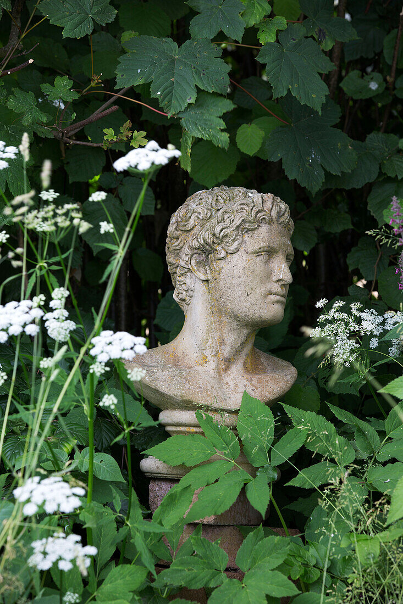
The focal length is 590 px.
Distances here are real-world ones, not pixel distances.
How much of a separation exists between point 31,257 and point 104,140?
3.91 feet

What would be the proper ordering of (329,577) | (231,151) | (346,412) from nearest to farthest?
(329,577) < (346,412) < (231,151)

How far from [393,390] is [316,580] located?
1.94 feet

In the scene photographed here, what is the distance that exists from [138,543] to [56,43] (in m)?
2.61

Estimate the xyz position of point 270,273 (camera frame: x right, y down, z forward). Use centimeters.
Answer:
(25, -11, 218)

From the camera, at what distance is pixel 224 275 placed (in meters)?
2.17

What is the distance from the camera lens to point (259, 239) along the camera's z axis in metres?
2.16

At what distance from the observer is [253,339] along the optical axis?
2.31 metres

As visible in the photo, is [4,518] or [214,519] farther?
[214,519]

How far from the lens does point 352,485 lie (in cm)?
174

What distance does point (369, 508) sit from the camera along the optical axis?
2.21m

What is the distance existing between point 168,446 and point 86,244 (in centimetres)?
217

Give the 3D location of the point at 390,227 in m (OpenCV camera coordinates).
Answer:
(1.02, -0.40, 3.22)

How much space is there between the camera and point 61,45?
3057 mm

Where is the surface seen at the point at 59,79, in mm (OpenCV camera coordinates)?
(-587, -920, 2461)

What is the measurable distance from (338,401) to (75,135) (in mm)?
2024

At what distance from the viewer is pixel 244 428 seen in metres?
1.82

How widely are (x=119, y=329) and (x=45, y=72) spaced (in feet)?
5.10

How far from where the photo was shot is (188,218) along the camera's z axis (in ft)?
7.48

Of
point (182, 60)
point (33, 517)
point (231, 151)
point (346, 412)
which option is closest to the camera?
point (33, 517)

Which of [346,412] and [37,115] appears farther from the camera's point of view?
[37,115]

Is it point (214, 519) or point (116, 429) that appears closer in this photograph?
point (214, 519)

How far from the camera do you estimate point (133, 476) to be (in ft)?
8.63
